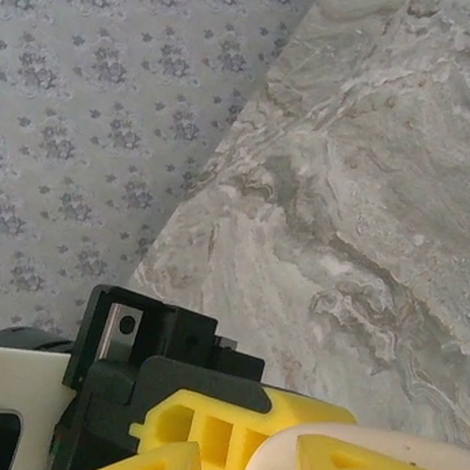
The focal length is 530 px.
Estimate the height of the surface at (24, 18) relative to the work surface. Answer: ~0.263 m
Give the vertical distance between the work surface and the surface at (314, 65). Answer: ~0.000 m
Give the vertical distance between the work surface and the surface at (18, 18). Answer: ~0.268 m
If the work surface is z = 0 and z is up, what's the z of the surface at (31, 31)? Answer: ~0.250 m
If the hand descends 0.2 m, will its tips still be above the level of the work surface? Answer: yep
